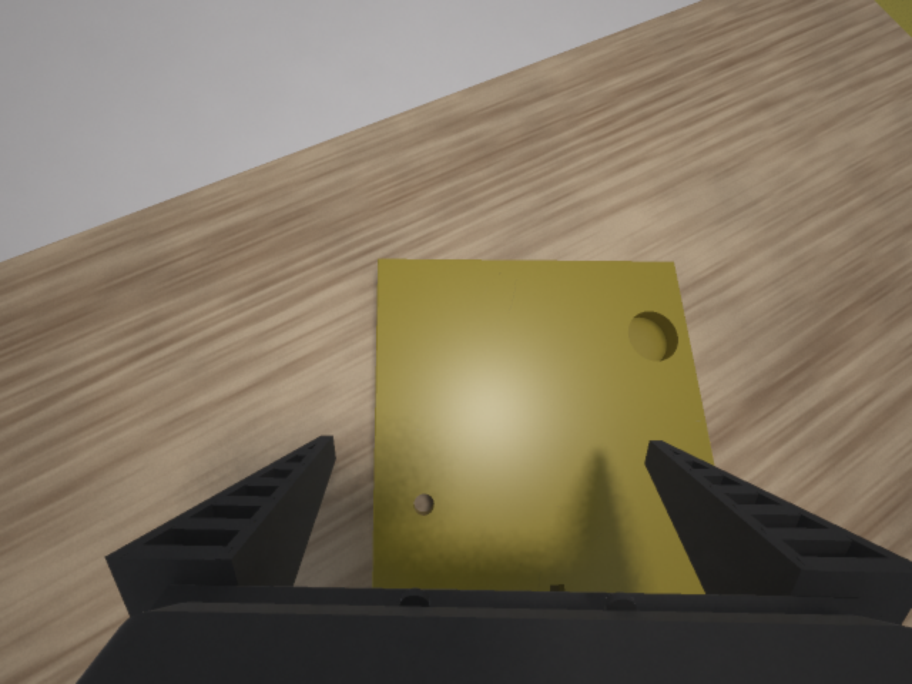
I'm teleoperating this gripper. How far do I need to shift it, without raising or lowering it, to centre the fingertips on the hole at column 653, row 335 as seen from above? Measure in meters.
0.089 metres
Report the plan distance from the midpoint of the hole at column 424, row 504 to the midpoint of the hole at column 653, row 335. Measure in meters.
0.117 metres
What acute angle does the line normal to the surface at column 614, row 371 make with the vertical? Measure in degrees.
0°
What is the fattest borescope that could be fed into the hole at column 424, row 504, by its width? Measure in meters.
0.007 metres
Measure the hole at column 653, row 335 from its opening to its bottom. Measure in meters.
0.008 metres
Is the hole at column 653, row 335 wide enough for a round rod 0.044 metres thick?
no
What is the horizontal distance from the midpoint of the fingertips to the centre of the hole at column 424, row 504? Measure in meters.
0.028 metres
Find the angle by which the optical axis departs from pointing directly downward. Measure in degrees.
16°
